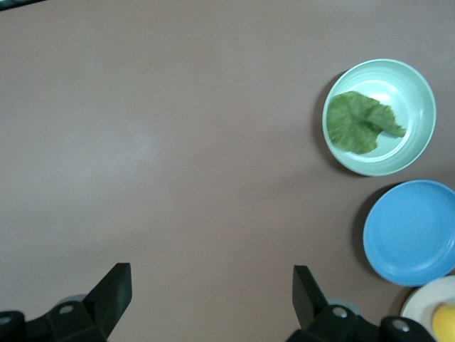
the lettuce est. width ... 0.12 m
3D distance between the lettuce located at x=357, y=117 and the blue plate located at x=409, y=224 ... 0.23 m
